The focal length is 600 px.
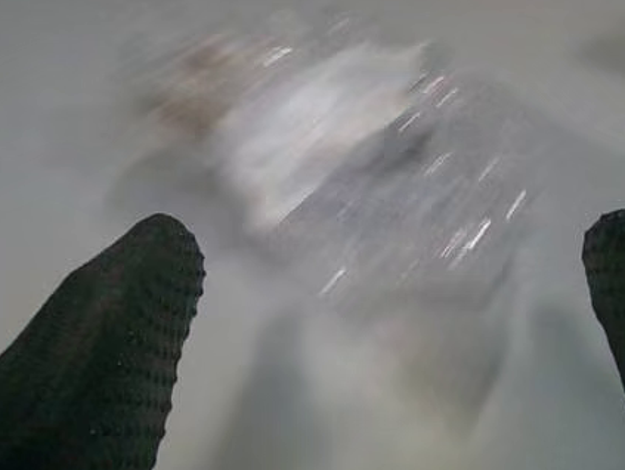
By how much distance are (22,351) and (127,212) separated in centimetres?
17.9

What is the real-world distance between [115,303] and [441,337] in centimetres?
13.5

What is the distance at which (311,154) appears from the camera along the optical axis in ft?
0.71

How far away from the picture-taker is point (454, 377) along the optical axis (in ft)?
0.58

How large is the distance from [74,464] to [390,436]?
0.381 ft

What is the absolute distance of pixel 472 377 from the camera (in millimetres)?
178

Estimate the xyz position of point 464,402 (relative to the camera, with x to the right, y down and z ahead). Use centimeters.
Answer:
(4.3, 4.8, 17.2)

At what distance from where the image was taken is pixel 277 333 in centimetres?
19.2

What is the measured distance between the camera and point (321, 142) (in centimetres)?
21.7

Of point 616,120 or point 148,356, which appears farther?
point 616,120

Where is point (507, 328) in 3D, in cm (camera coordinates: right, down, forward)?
(6.2, 3.0, 19.0)

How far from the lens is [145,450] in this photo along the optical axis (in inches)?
3.10

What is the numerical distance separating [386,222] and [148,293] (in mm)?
148

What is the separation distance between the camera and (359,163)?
0.23 metres

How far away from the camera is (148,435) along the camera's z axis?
0.261 ft

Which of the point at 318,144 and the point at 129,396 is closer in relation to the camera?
the point at 129,396

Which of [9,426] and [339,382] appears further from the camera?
[339,382]

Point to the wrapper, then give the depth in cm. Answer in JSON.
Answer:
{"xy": [352, 163], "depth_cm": 22.8}
